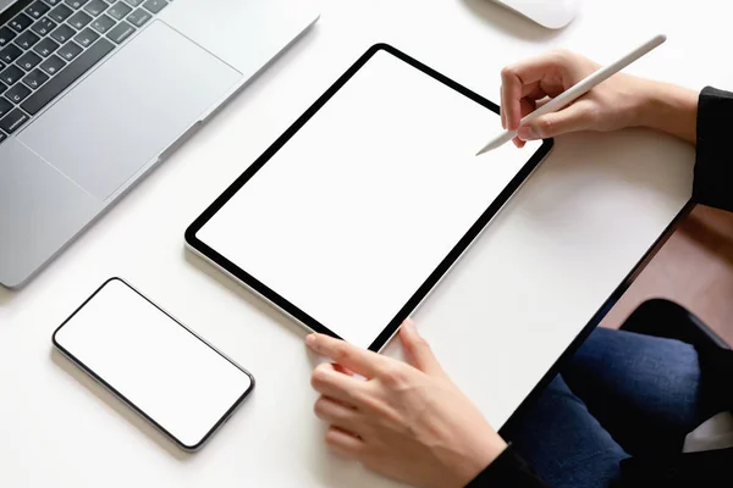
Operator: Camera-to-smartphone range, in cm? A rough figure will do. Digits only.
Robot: 95
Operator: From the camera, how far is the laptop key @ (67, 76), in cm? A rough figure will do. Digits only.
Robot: 106
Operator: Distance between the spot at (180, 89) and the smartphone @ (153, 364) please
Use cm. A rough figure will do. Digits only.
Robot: 26
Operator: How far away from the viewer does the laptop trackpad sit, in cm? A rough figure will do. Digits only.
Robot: 105
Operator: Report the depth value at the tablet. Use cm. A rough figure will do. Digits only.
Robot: 101
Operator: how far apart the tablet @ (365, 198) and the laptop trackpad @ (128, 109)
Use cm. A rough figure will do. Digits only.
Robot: 22
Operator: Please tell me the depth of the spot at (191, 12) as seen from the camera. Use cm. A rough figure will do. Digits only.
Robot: 110
